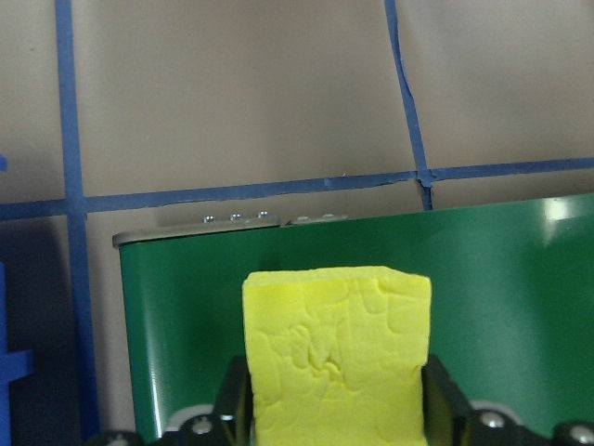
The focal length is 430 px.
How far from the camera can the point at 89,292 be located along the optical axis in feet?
0.855

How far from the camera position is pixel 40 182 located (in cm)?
26.7

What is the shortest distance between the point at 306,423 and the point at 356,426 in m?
0.017

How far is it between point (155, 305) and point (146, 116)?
146 millimetres

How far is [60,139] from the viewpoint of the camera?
0.903 ft

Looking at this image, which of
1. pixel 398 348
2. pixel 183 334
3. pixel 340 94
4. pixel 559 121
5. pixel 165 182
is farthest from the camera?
pixel 559 121

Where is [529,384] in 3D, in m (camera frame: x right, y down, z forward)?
(0.131, 0.092, 0.245)

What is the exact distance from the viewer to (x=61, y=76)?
0.931 ft

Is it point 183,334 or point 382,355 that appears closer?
point 382,355

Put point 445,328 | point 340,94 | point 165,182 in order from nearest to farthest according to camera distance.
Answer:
1. point 445,328
2. point 165,182
3. point 340,94

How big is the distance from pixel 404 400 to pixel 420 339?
21mm

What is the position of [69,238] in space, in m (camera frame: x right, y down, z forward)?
(-0.143, 0.009, 0.265)

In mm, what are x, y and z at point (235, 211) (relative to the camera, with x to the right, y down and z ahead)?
(-45, -8, 293)

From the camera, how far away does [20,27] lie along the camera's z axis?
0.931 feet

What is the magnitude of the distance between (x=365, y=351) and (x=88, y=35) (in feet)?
0.929

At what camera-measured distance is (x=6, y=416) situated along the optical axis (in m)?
0.211

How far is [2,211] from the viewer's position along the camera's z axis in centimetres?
25.9

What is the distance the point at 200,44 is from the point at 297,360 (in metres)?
0.255

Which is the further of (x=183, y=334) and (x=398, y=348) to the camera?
(x=183, y=334)

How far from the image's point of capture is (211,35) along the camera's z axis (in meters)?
0.315

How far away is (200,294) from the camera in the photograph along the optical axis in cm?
21.0

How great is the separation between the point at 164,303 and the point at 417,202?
204mm

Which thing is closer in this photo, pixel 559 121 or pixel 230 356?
pixel 230 356
